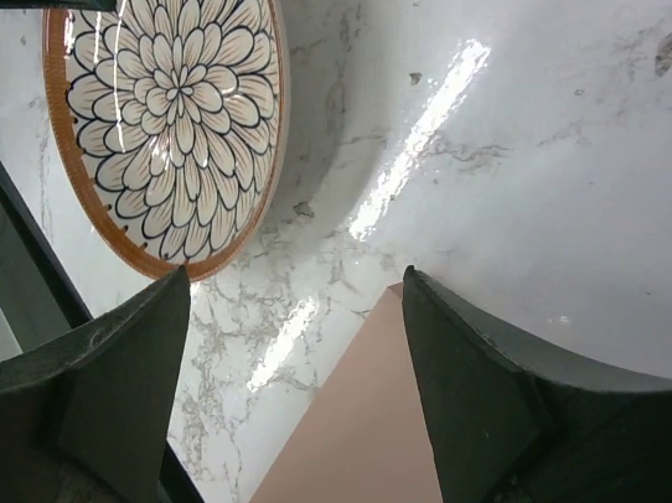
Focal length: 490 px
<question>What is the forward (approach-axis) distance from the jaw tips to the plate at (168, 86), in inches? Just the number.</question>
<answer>6.0</answer>
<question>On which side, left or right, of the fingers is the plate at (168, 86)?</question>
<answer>left</answer>
